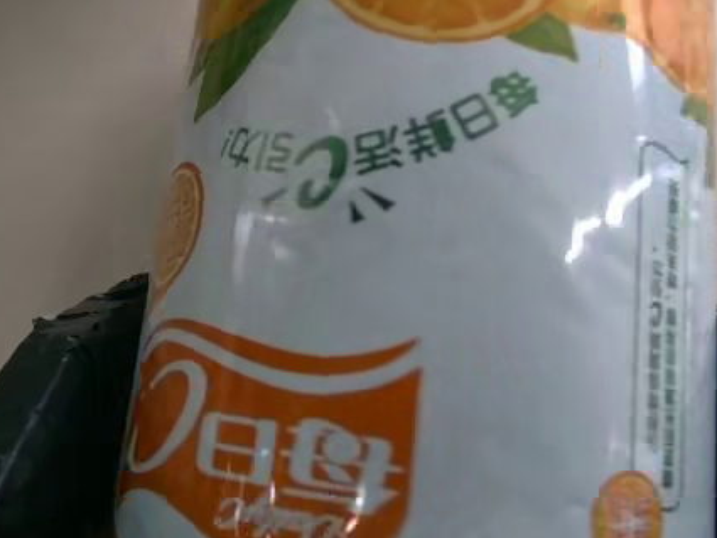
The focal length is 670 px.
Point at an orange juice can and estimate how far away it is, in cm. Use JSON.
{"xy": [420, 439], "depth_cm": 5.5}
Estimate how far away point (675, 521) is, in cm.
5.8
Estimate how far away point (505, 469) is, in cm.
5.4
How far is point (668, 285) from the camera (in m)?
0.059
